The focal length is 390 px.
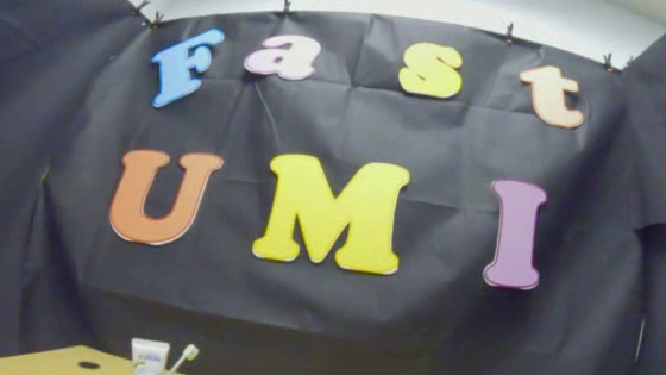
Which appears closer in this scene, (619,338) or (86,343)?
(619,338)

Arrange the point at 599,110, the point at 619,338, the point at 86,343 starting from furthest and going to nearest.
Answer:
the point at 599,110 → the point at 86,343 → the point at 619,338

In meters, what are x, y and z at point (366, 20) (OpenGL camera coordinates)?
(0.102, 0.694, -1.246)

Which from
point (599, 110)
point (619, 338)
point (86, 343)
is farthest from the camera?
point (599, 110)

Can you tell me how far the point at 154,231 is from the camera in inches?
36.72

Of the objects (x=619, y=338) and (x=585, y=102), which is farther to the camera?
(x=585, y=102)

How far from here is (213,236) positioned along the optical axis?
0.924 metres

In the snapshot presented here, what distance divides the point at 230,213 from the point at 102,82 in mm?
792

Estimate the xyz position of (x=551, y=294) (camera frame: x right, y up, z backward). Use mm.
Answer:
(545, -274, -799)

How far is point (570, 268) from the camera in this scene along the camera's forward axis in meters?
0.823

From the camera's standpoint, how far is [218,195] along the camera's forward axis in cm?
97.4

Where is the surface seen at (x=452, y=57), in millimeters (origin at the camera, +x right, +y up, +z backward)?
(376, 516, -1171)

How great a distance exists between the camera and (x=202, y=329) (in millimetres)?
822

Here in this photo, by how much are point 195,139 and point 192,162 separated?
0.085 metres

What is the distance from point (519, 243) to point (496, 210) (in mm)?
112

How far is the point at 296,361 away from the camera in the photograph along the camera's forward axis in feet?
2.604

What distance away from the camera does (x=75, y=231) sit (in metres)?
0.918

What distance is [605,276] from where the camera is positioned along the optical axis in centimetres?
78.3

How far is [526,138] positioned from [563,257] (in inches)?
15.88

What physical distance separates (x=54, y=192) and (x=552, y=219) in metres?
1.414

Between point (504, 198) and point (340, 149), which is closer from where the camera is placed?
point (504, 198)

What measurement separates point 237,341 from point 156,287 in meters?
0.264

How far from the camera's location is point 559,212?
87.5cm
